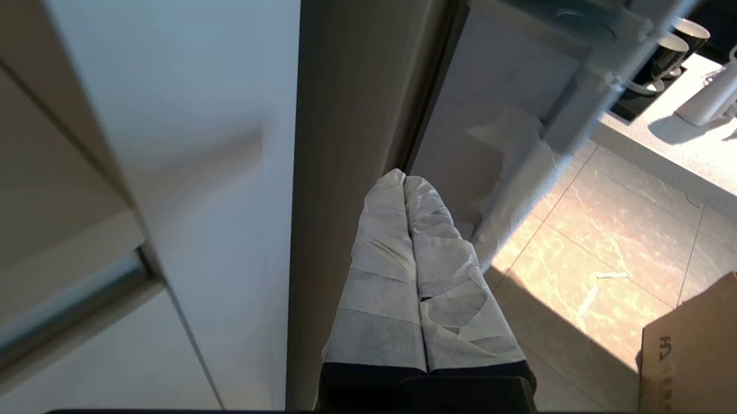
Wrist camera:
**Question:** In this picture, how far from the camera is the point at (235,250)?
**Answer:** Depth: 21.6 cm.

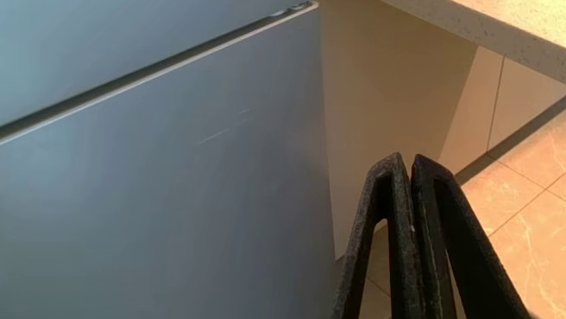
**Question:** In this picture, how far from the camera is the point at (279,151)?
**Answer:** Depth: 91.8 cm.

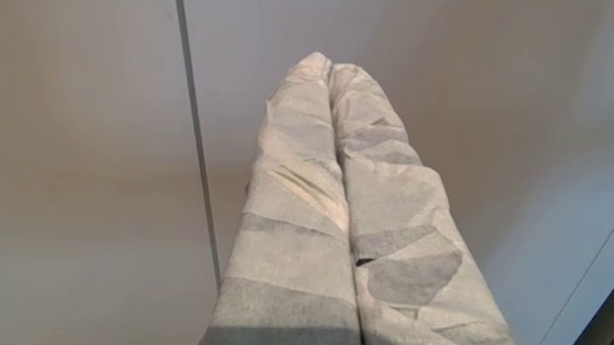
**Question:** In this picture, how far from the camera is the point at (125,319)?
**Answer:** Depth: 67.8 cm.

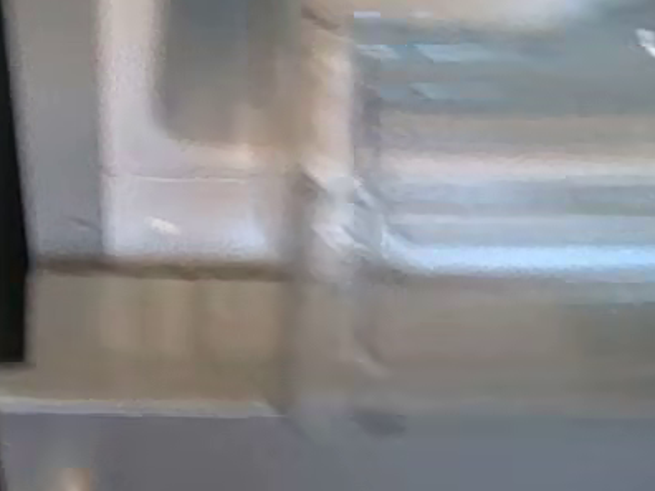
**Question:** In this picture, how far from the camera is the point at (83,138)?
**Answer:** Depth: 36.4 cm.

